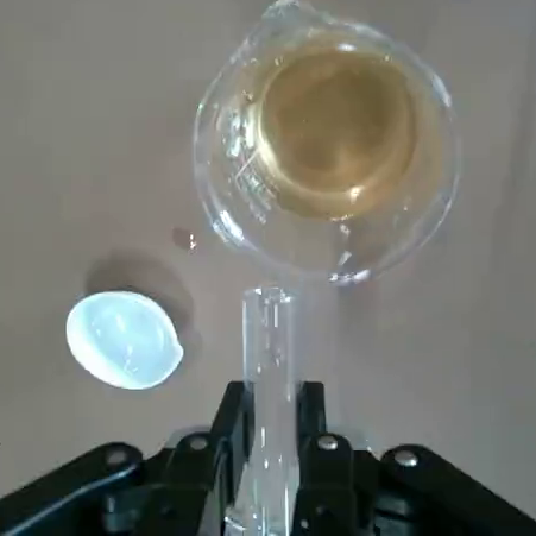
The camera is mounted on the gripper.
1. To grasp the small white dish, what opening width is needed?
6.6 cm.
